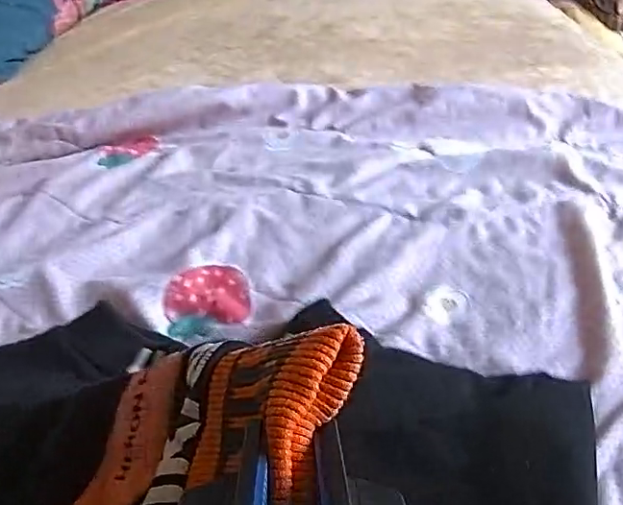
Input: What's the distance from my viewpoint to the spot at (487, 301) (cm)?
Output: 34.9 centimetres
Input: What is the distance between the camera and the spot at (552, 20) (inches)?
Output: 39.8 inches
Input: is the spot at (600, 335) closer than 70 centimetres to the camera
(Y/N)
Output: Y
